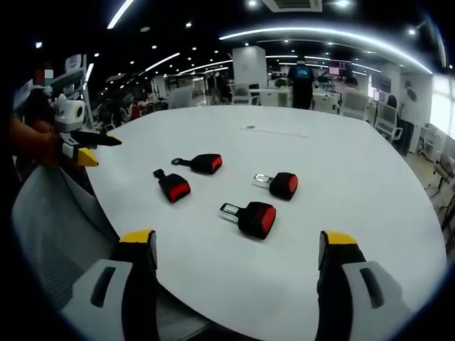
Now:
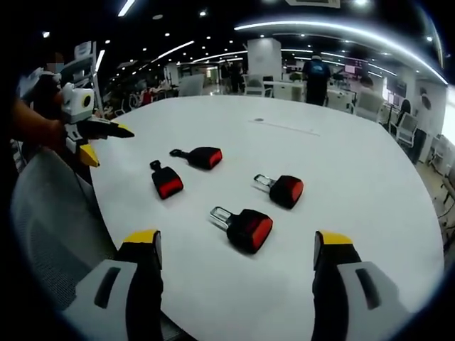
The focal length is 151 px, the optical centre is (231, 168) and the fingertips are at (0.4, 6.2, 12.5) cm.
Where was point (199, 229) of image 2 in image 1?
[211, 225]
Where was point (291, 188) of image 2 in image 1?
[287, 182]
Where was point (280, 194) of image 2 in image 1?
[278, 188]
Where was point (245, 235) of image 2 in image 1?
[255, 222]
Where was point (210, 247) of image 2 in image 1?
[223, 238]
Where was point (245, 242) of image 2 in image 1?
[255, 229]
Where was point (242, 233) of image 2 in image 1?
[252, 221]
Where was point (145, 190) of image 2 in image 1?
[152, 196]
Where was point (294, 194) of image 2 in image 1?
[291, 187]
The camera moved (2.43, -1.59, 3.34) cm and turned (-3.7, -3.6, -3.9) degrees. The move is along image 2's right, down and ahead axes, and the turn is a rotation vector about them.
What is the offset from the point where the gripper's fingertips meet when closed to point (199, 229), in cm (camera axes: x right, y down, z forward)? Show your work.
Match in image 1: (211, 225)
Lens distortion: small
With the camera's turn undone = (211, 225) rotated by (3.7, 3.6, 3.9) degrees = (218, 213)
Parallax in x = 218 - 199 = 19 px
Pixels from centre = 218 - 231 = -13 px
Depth = (focal length * move right - pixels from centre * move ahead) / parallax = (151 * 2.43 - (-13) * 3.34) / 19 = (366.93 - (-43.42)) / 19 = 410.35 / 19 = 21.6 cm
Right of the camera ~ -5.0 cm
Down from the camera ~ 9.5 cm
From the fingertips = (right, down, depth) - fingertips = (-5.0, 9.5, 21.6) - (0.4, 6.2, 12.5) = (-5.4, 3.3, 9.1) cm
Would the fingertips close on that exact spot? no
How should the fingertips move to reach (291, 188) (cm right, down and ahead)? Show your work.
Match in image 1: (287, 182)
Lens distortion: too large to triangulate
Depth ~ 22.7 cm
Right of the camera ~ 9.6 cm
Down from the camera ~ 3.2 cm
From the fingertips = (right, down, depth) - fingertips = (9.6, 3.2, 22.7) - (0.4, 6.2, 12.5) = (9.2, -3.0, 10.2) cm
Would the fingertips close on that exact spot? no
